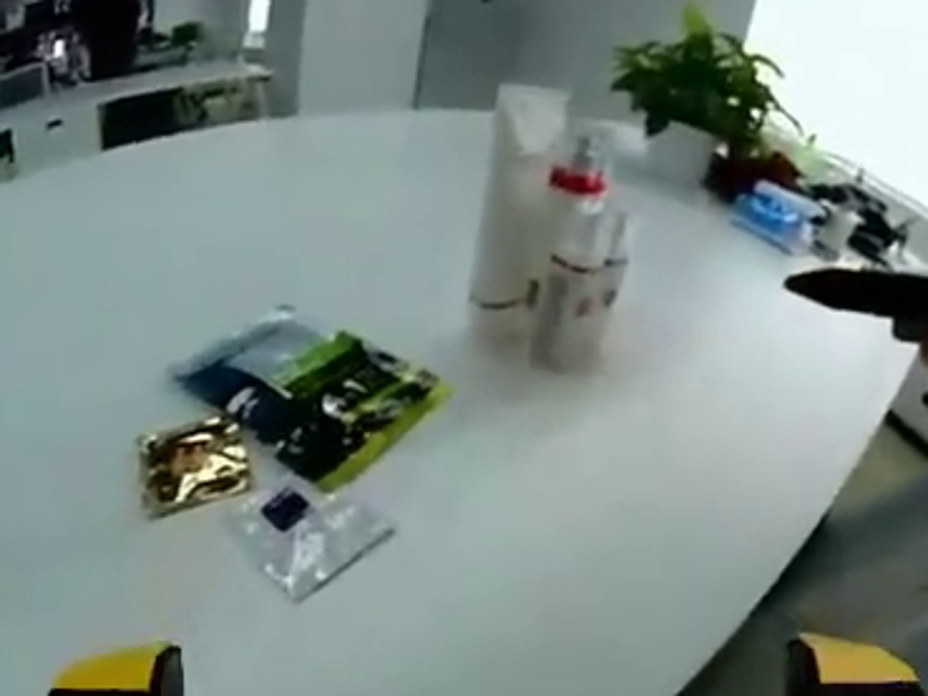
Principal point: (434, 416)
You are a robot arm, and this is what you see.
**Please state where the shorter white bottle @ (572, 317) is relative to the camera as three numbers (x, y, z) in millimetres, using axes x right, y down, z forward.**
68, -71, 350

**Give the gold packet's coordinates in the camera frame, in millimetres, with axes x right, y down, z forward.**
-151, 22, 266

**Using the camera axes x right, y down, z forward, what are the x, y, z coordinates of the potted plant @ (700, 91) in millimetres?**
425, -616, 782

